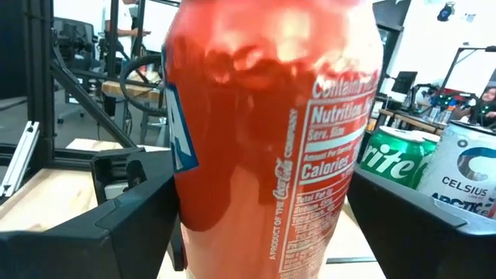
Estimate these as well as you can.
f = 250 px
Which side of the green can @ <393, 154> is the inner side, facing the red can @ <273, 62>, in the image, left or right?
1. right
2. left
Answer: 2. left
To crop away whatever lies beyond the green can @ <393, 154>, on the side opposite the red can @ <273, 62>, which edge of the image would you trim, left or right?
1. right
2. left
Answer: 1. right
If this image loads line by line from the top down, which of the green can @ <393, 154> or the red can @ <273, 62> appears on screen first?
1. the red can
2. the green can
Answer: 1. the red can
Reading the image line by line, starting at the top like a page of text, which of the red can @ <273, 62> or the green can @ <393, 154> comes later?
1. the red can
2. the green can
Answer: 2. the green can
